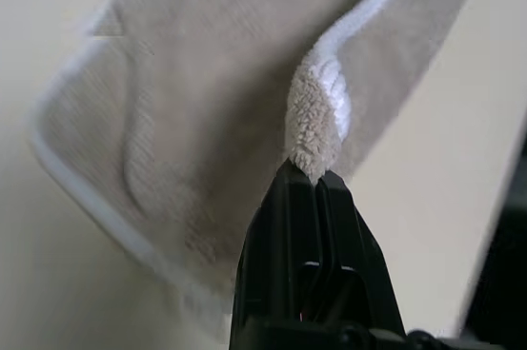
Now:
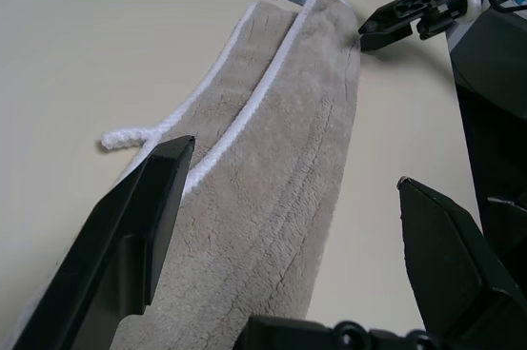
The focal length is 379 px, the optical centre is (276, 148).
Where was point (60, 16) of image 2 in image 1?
out of view
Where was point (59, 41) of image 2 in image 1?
out of view
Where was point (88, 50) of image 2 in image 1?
out of view
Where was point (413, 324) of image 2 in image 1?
[456, 189]
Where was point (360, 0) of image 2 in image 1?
out of view
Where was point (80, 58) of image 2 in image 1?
out of view
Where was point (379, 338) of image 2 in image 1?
on the gripper
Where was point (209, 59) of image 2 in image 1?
out of view
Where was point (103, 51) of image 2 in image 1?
out of view
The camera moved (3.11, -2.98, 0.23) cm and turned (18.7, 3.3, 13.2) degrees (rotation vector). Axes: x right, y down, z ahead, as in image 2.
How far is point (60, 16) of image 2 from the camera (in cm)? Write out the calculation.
In image 1: out of view, so can't triangulate
Depth by eye ≈ 29.9 cm
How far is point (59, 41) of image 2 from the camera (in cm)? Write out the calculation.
In image 1: out of view, so can't triangulate
Depth by eye ≈ 28.2 cm
